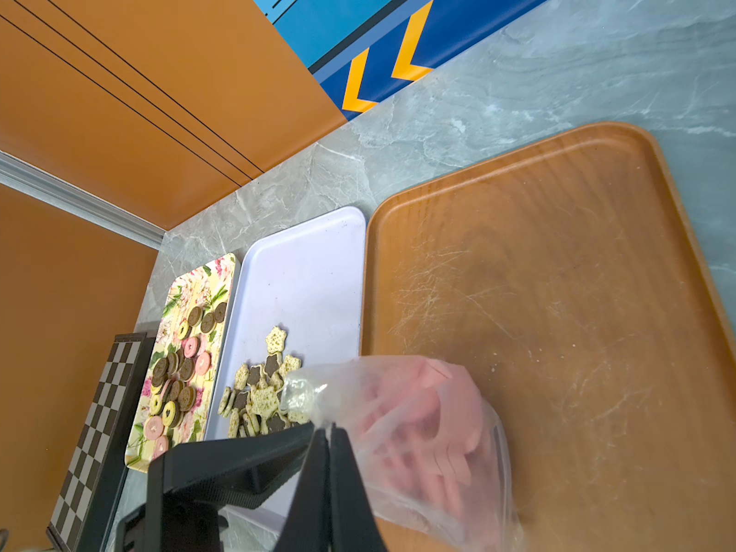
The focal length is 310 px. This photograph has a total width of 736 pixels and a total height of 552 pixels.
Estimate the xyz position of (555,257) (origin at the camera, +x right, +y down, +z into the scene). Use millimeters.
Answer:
(132, -13, 241)

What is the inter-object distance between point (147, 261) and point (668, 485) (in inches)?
36.50

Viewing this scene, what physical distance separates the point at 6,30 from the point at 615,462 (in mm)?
743

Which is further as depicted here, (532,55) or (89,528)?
(89,528)

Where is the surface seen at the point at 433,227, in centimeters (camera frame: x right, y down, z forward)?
(5.9, -4.3, 30.4)

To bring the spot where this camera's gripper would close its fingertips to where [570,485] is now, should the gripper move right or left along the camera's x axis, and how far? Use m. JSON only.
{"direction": "right", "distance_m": 0.125}

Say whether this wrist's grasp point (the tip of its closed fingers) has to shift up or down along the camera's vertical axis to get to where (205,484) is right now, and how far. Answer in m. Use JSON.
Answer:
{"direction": "down", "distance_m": 0.043}

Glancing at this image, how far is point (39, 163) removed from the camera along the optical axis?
543 mm

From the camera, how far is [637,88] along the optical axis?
25.6 centimetres

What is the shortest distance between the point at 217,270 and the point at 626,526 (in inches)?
20.52

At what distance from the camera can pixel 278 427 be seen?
30.7cm

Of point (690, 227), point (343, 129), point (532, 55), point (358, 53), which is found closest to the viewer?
point (690, 227)

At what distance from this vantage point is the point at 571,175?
25.5 cm

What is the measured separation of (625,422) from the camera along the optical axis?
19.4 centimetres

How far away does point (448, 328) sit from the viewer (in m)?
0.264

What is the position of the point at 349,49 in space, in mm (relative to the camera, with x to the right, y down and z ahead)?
(-26, -269, 389)

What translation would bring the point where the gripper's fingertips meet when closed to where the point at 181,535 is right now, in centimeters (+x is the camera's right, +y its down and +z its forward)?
(-7.2, 5.9, 3.5)

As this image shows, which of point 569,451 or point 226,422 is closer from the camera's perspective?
point 569,451

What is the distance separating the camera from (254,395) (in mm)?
328

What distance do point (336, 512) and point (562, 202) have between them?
0.851ft

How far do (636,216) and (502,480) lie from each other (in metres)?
0.180

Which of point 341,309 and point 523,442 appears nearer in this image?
point 523,442

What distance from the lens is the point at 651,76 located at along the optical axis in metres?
0.254

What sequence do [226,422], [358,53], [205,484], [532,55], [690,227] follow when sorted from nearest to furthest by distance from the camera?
[205,484], [690,227], [532,55], [226,422], [358,53]

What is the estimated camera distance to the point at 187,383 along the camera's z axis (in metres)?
0.438

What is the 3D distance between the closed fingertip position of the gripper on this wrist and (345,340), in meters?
0.220

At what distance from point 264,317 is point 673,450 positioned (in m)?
0.366
